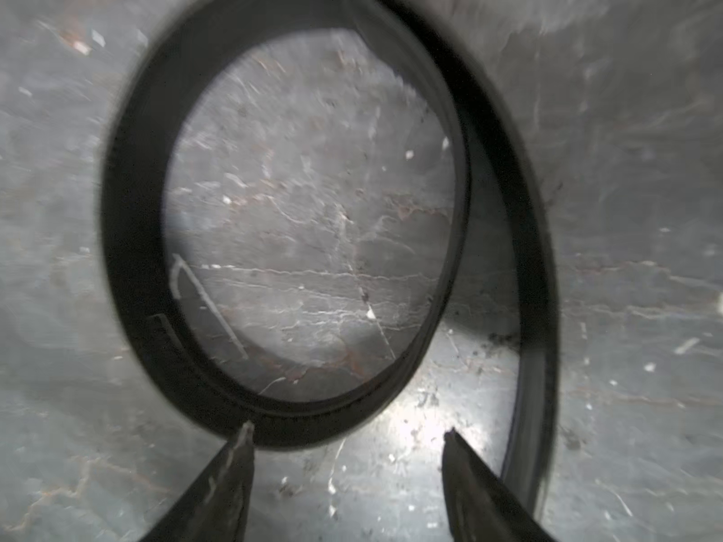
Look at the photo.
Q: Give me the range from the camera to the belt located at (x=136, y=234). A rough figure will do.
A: 0.17 metres
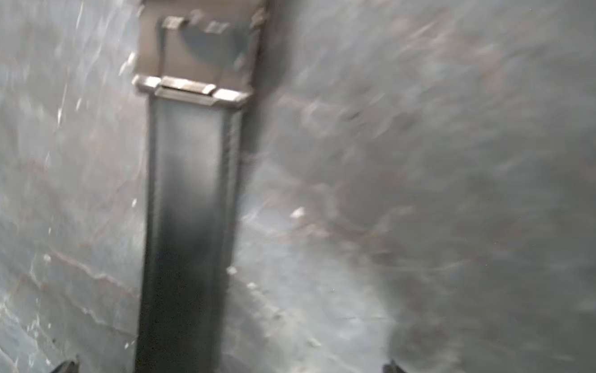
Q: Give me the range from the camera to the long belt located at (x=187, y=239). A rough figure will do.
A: 0.11 metres
